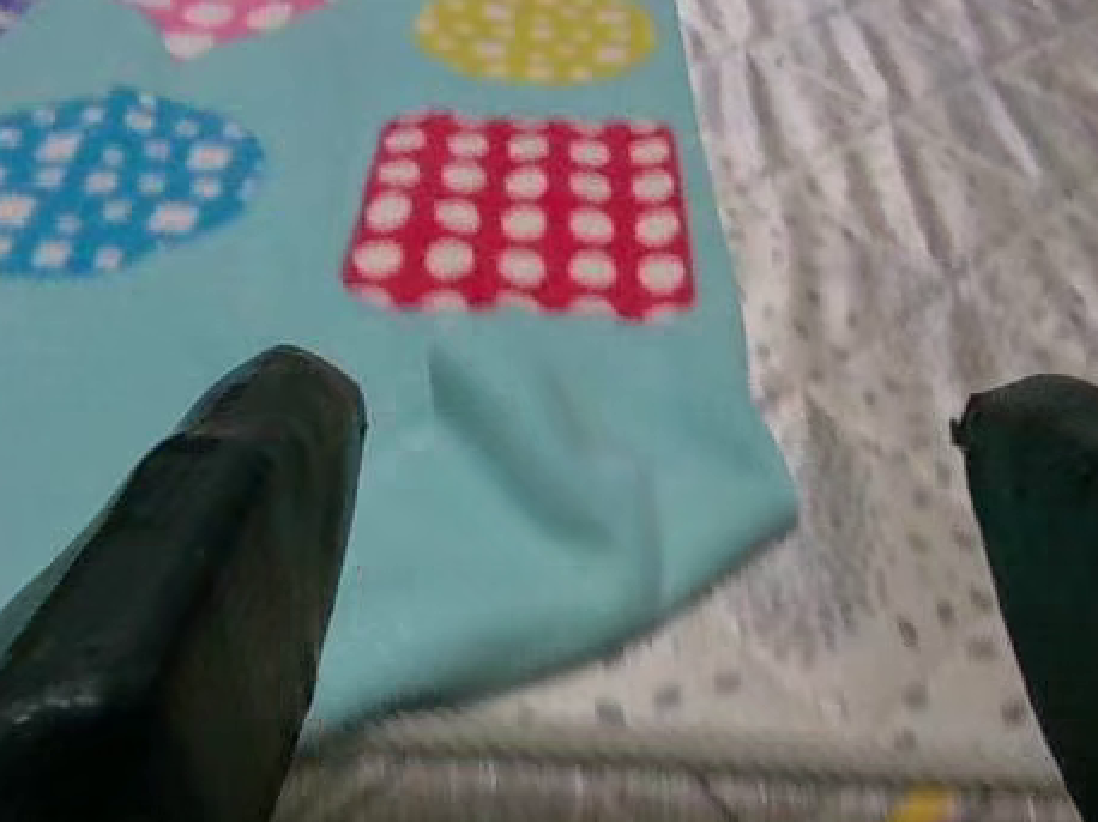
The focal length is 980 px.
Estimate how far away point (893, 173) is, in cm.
46.5
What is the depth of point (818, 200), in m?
0.442
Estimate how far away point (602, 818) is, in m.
0.240
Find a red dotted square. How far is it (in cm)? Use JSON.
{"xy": [552, 216], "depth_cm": 40.8}
